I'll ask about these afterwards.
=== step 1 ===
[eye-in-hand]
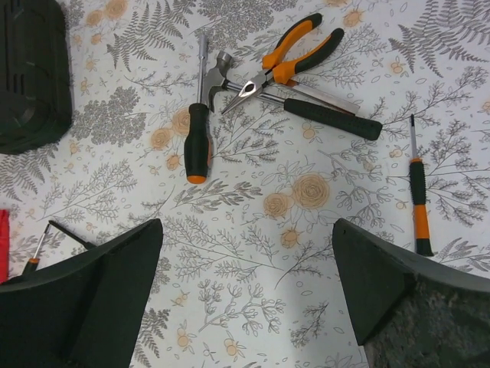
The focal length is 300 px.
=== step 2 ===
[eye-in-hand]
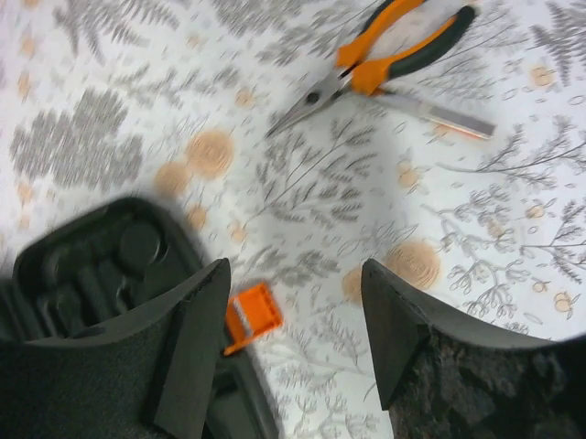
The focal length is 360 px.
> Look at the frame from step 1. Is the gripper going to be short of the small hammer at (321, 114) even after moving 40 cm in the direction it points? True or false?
false
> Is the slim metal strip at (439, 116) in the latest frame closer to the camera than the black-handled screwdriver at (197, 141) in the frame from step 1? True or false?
true
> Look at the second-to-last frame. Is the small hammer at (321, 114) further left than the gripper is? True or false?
false
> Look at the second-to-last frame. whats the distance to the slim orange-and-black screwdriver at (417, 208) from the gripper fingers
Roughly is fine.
~22 cm
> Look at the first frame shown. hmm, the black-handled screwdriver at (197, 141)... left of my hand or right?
left
